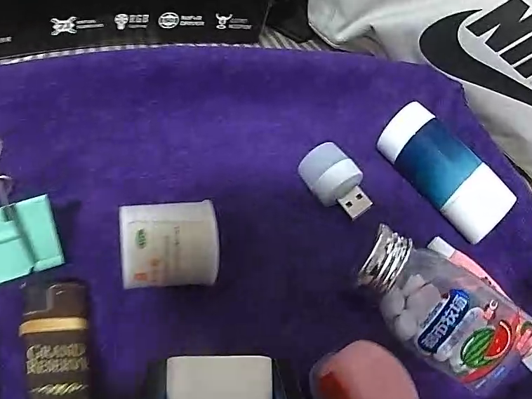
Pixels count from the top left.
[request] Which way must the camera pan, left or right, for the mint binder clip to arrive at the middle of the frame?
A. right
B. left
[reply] B
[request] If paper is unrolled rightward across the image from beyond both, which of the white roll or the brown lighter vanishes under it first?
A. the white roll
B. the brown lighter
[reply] B
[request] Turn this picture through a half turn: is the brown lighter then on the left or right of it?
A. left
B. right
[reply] B
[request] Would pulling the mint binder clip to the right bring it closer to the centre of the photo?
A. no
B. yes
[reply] B
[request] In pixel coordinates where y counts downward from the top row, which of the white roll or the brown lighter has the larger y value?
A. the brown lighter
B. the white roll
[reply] A
